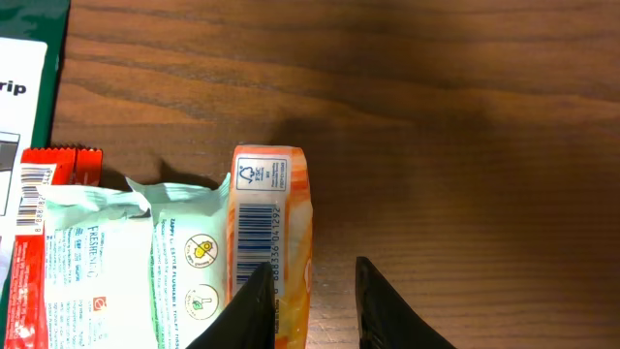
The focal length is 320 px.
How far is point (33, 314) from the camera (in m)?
0.131
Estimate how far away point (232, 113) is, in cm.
15.8
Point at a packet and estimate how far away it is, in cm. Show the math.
Pixel: (269, 206)
Edges: (228, 246), (311, 248)
Apparent size = sqrt((311 - 228)^2 + (248 - 246)^2) = 83 px
Actual size ≈ 2.7 cm
Distance from the camera = focal length * actual size / apparent size = 320 * 2.7 / 83 = 10.4 cm
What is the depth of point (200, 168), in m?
0.154
